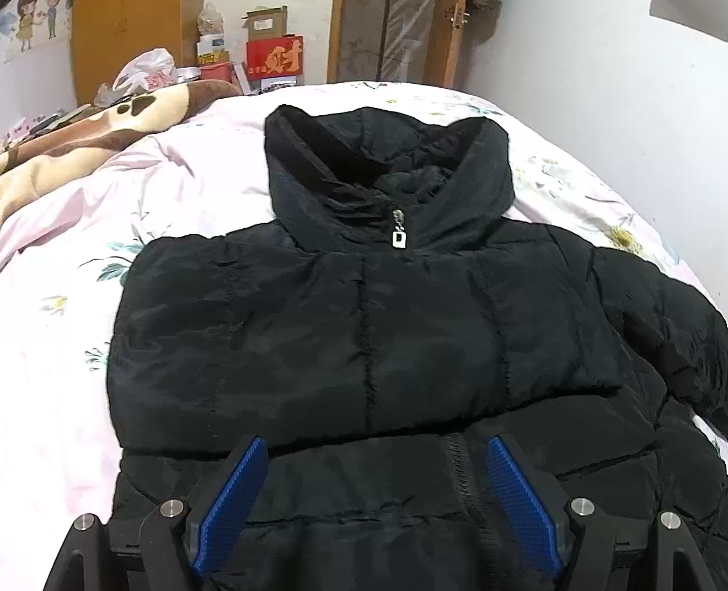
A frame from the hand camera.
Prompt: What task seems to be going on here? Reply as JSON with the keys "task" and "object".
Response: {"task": "folding", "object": "jacket"}

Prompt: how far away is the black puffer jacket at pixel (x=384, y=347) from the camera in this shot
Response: 21 centimeters

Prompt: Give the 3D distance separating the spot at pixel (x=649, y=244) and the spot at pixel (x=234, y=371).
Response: 51 centimeters

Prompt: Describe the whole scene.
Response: A black quilted jacket with a high collar lies on a pale pink sheet with a flower pattern, with one sleeve folded across its front and the other stretched out to the right. Two gripper fingers with blue pads reach in from the bottom edge. Behind are a tan blanket with dark spots, some boxes and bags, and an open wooden door.

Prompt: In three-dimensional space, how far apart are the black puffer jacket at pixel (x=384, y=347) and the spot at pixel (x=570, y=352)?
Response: 14 centimeters

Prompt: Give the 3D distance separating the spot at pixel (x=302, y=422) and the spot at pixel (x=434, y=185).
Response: 31 centimeters

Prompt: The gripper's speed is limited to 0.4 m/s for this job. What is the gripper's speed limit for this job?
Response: 0.4 m/s

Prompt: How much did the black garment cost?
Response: The photo can't show that.

